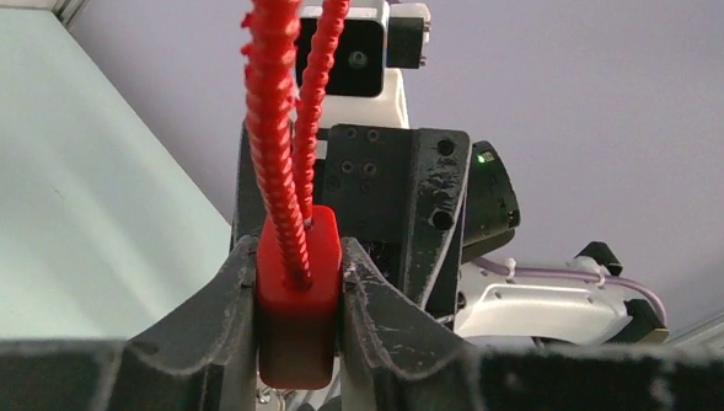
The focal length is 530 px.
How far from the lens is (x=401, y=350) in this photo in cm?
7.5

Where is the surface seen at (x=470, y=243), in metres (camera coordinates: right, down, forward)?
(0.061, 0.021, 0.312)

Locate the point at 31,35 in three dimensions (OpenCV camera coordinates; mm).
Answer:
(-511, -263, 756)

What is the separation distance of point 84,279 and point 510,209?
1.614 feet

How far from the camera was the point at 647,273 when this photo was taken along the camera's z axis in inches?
30.79

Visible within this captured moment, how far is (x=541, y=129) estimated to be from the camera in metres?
0.76

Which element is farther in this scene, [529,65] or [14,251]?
[529,65]

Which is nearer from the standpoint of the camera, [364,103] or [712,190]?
[364,103]

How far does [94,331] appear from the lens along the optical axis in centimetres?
55.4

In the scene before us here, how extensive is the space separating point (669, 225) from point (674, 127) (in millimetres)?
134

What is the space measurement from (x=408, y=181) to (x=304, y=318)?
0.13 m

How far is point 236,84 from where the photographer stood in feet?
2.79

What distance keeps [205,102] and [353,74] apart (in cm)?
69.4

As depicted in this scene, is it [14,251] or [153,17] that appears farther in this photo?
[153,17]

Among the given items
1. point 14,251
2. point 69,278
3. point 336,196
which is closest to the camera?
point 336,196

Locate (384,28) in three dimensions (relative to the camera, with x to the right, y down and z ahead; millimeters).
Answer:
(9, -76, 227)

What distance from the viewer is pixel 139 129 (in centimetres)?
82.8

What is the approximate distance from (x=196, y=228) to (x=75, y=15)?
465 millimetres

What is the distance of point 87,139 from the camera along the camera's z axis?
71.9 centimetres

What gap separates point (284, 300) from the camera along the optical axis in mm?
104

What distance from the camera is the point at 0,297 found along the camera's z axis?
0.49 m

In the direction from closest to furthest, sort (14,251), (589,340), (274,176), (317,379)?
(274,176)
(317,379)
(589,340)
(14,251)

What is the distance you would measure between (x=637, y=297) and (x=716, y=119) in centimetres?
36.8
